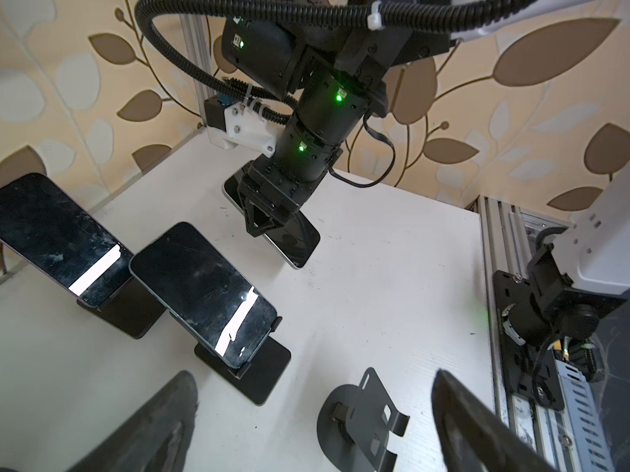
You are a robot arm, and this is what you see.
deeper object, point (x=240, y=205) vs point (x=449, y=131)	Point (x=449, y=131)
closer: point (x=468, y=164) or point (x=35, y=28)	Point (x=35, y=28)
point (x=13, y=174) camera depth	39.3 centimeters
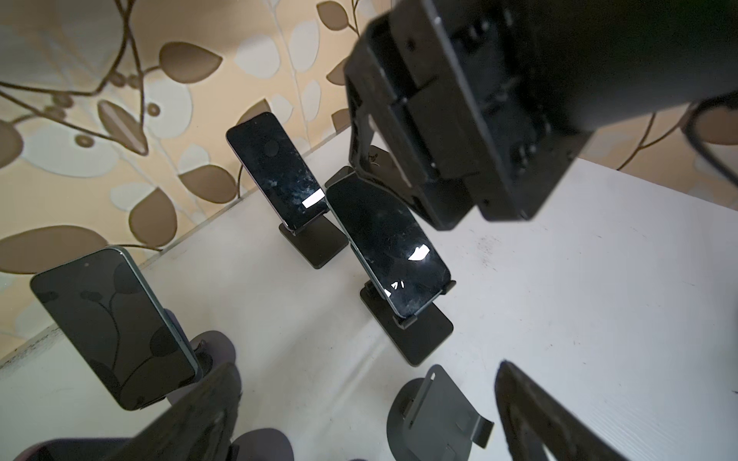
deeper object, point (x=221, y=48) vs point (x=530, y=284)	Point (x=221, y=48)
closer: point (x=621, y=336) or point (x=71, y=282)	Point (x=71, y=282)
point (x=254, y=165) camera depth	33.5 centimeters
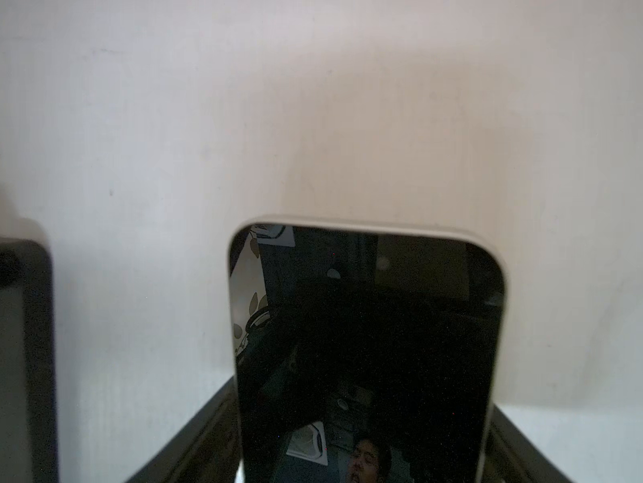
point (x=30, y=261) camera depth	11.3 centimeters
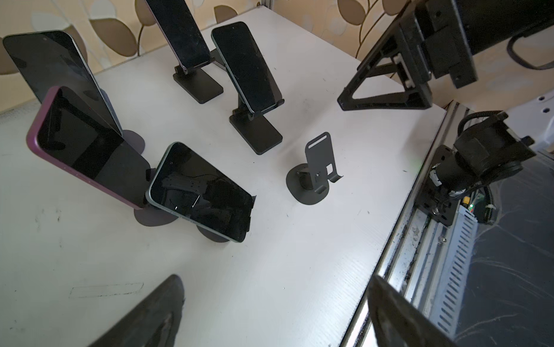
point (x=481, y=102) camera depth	56.1 centimeters
